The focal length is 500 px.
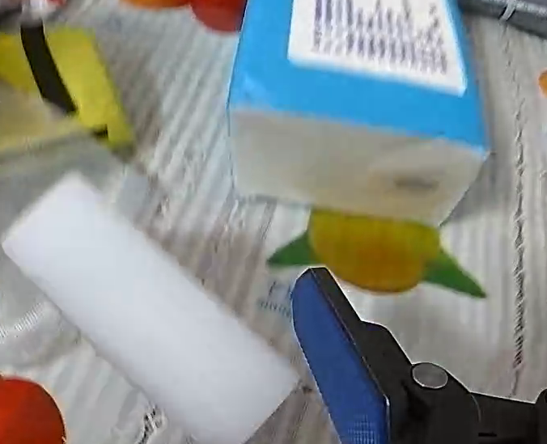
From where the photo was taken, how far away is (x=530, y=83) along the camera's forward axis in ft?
0.808

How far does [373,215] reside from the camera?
198mm

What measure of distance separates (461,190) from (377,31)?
64 mm

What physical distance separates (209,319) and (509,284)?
132mm

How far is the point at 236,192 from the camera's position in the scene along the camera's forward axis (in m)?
0.195

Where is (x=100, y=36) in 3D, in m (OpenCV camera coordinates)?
(-0.088, -0.096, 0.235)

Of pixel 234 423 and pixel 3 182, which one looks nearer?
pixel 234 423

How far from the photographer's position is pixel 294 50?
159 millimetres

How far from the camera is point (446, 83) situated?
160 mm

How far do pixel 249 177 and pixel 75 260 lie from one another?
76mm

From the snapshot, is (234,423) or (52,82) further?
(52,82)

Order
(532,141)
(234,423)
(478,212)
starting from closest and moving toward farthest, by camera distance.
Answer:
(234,423) → (478,212) → (532,141)

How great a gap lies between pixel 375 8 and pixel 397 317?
11.3 cm

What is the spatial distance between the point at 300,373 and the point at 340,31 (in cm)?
11.7

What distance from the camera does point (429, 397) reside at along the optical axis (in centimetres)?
7.8

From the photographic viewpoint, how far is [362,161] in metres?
0.165

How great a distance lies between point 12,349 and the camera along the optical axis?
0.513 feet

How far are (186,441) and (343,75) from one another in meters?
0.128

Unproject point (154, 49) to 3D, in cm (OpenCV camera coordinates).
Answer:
(-5.8, -8.6, 23.3)

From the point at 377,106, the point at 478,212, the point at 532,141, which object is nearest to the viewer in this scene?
the point at 377,106

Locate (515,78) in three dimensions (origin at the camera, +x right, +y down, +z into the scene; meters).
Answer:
(0.139, -0.071, 0.247)

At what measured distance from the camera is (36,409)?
0.486ft

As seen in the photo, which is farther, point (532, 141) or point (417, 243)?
point (532, 141)
